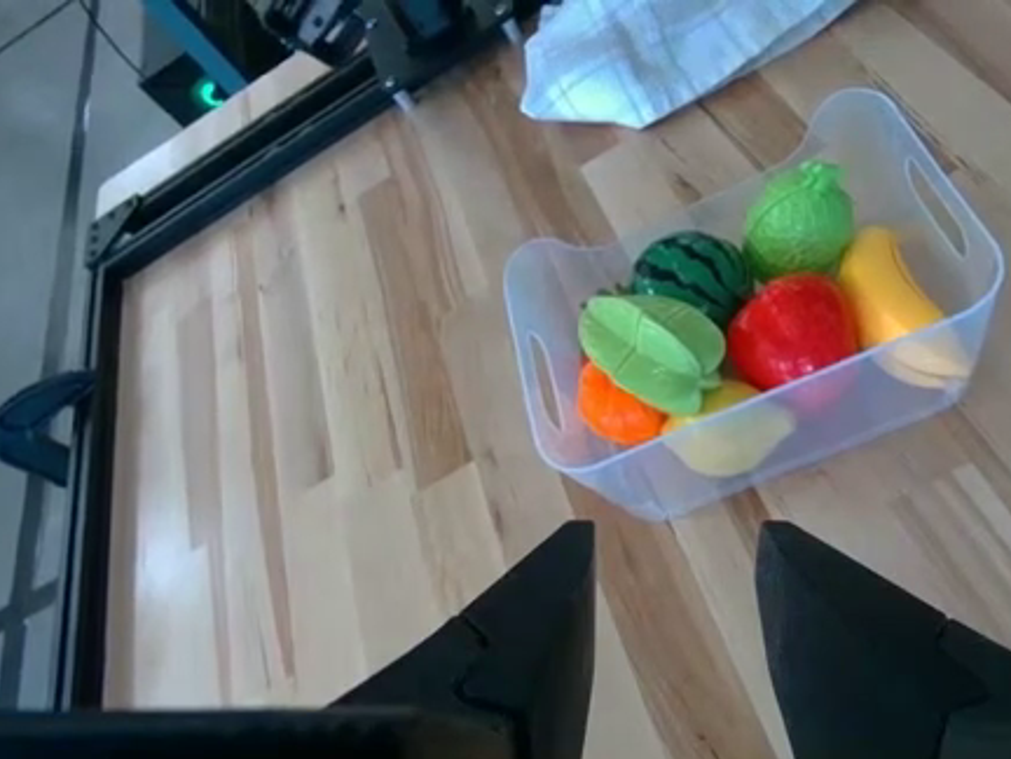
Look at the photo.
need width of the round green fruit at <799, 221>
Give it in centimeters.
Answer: Somewhere near 5.0 centimeters.
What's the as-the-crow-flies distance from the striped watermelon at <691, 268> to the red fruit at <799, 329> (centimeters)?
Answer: My estimate is 6.0 centimeters.
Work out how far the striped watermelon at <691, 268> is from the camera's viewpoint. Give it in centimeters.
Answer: The camera is 34.9 centimeters from the striped watermelon at <691, 268>.
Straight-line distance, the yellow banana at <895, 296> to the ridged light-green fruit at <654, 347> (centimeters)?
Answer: Somewhere around 10.8 centimeters.
